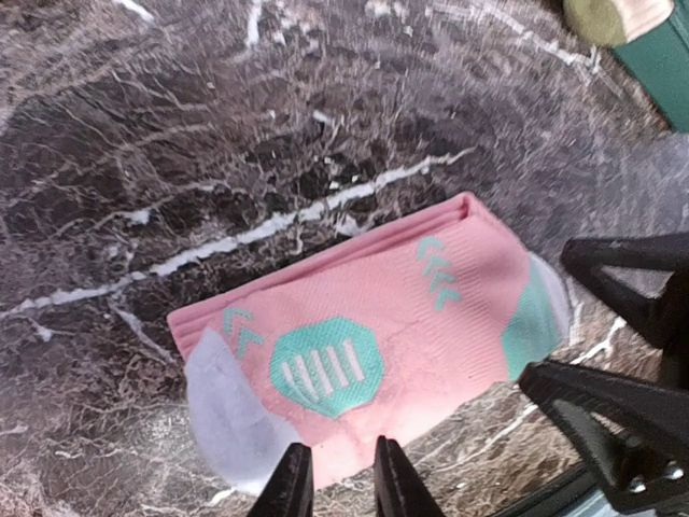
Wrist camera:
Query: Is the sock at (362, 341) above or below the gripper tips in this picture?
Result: above
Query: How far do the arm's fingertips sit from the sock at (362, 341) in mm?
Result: 61
